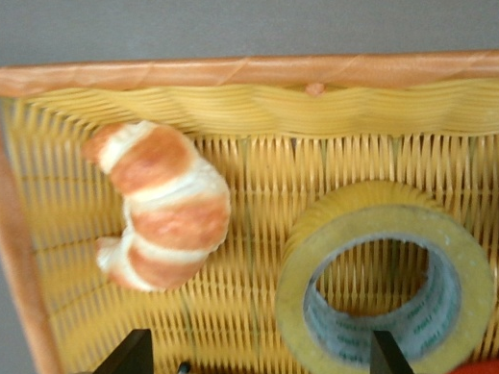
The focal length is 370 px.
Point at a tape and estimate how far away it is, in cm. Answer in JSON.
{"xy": [436, 328], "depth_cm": 20.6}
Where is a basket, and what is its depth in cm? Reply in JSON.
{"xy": [477, 130], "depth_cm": 19.9}
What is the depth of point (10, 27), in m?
0.213
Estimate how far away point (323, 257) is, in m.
0.187
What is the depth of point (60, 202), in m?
0.205
